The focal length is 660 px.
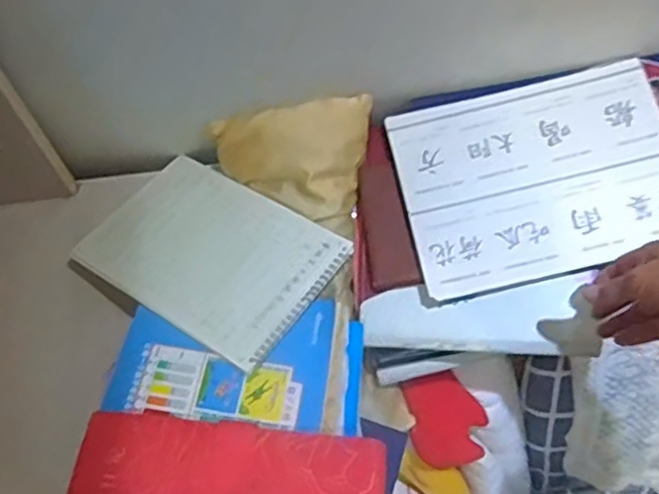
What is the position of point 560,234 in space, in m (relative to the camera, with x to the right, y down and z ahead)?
(0.249, -0.013, 0.726)

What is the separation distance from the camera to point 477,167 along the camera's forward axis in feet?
2.462

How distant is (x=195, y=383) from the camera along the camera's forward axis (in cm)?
65.9

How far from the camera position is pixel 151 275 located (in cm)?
71.5

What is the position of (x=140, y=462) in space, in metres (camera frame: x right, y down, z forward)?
(-0.171, 0.195, 0.591)

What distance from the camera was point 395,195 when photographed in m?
0.759

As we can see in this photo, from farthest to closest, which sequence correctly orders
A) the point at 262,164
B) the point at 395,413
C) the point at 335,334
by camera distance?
the point at 395,413, the point at 262,164, the point at 335,334

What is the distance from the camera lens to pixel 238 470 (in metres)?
0.590

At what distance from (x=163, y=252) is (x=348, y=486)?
328 mm

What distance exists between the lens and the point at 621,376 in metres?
0.852

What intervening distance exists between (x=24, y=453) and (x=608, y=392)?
0.716 metres

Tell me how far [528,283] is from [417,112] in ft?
0.752

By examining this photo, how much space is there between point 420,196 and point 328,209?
0.107m

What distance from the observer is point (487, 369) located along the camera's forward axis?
88.9 cm

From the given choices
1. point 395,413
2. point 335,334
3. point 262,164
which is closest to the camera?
point 335,334

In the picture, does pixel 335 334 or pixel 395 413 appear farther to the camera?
pixel 395 413

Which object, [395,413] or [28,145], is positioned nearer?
[28,145]

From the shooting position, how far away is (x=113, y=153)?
0.796 metres

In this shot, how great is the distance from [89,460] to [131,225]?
0.280 meters

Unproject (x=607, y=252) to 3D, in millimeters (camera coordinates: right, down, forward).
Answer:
(297, 6, 720)

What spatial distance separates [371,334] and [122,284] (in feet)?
0.925

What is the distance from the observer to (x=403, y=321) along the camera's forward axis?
0.742 meters
